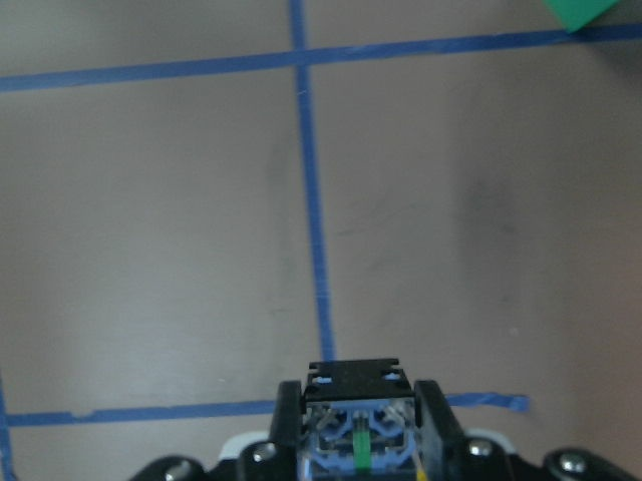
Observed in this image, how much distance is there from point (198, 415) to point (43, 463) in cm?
12.2

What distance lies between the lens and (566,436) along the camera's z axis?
0.32 meters

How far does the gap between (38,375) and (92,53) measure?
8.96 inches

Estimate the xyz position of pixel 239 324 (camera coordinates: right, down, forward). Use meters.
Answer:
(-0.058, 0.057, 0.323)

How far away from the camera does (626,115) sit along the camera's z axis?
30.0cm

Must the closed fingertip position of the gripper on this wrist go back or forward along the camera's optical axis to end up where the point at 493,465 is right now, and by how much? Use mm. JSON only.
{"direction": "back", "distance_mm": 55}

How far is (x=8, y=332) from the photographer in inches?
12.97

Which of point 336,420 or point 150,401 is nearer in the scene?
point 336,420

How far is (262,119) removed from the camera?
0.31m

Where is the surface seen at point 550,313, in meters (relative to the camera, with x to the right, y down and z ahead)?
(0.154, 0.048, 0.314)

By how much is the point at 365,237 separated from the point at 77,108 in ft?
0.69

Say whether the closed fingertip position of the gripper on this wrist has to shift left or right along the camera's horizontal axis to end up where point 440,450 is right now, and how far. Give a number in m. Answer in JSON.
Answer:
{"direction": "right", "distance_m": 0.018}

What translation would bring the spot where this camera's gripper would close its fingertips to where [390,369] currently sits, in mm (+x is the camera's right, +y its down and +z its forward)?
(12, -13, 2)

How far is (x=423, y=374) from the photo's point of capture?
32.1cm

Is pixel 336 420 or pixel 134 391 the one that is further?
pixel 134 391

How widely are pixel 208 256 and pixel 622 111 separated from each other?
288mm

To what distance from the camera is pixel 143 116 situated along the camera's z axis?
31.1cm

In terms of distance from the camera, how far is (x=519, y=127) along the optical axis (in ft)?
0.99

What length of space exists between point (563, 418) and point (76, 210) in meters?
0.36

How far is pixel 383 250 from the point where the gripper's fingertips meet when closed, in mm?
165

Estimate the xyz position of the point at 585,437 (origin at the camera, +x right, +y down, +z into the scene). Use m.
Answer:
(0.182, 0.136, 0.322)

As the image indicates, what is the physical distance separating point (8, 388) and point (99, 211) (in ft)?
0.48

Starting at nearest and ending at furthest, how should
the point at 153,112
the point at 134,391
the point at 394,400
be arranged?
the point at 394,400, the point at 153,112, the point at 134,391

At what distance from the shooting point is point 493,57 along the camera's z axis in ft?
0.98

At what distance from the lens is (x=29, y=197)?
1.047ft

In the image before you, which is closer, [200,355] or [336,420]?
[336,420]

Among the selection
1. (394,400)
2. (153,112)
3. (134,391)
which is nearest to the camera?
(394,400)
